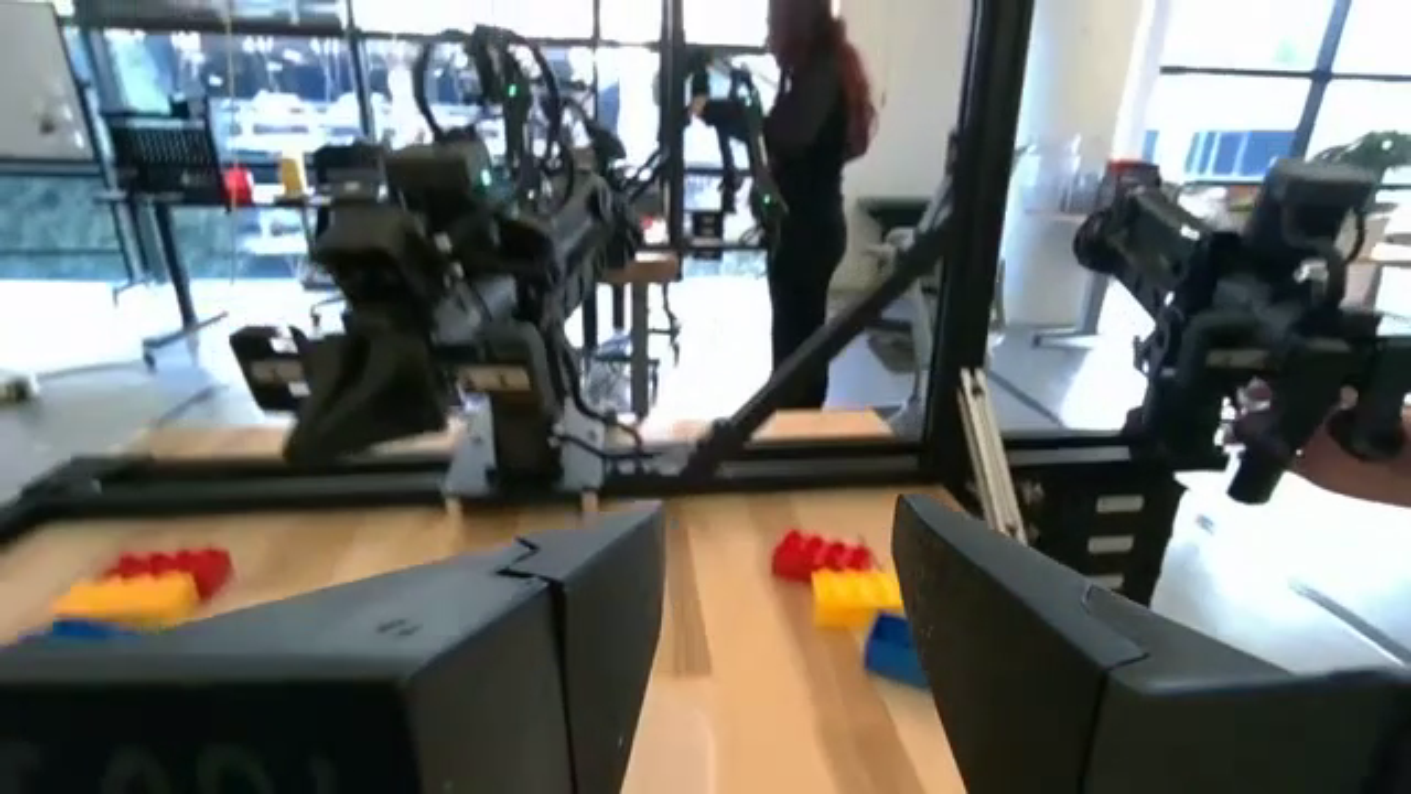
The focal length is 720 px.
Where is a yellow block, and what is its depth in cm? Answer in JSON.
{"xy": [144, 603], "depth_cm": 42.6}
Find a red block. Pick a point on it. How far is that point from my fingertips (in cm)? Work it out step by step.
Where the fingertips would meet: pixel (779, 529), depth ≈ 11.0 cm
Red block: pixel (805, 552), depth ≈ 50.2 cm
Ahead = object depth - fingertip depth = 50.2 - 11.0 = 39.2 cm
Right of the fingertips ≈ 5.5 cm
Down from the fingertips ≈ 8.5 cm
Distance = sqrt(ahead^2 + right^2 + down^2) = sqrt(39.2^2 + 5.5^2 + 8.5^2) = 40.5 cm
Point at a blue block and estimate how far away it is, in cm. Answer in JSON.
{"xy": [889, 651], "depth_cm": 40.9}
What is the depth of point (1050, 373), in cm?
355.3
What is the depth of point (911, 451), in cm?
67.2
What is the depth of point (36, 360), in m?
3.196
